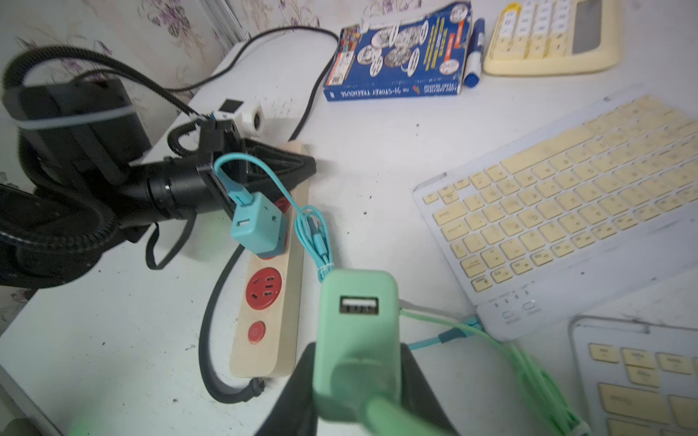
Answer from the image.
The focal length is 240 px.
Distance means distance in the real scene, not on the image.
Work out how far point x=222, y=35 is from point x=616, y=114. The 3D distance between point x=222, y=35 and point x=616, y=114 comes to 0.813 meters.
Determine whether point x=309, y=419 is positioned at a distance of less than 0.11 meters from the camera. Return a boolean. true
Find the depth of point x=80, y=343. The camera sees point x=80, y=343 at a depth of 0.303 meters.
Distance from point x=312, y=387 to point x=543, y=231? distance from point x=543, y=231 to point x=312, y=387 is roughly 0.222 meters
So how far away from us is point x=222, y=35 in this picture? In this image, the depth of point x=222, y=35 is roughly 0.651 meters.
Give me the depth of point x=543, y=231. The camera sees point x=543, y=231 at a depth of 0.206 meters.
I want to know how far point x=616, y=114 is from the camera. From the viewpoint of this photo, point x=616, y=114 is 0.238 meters away.
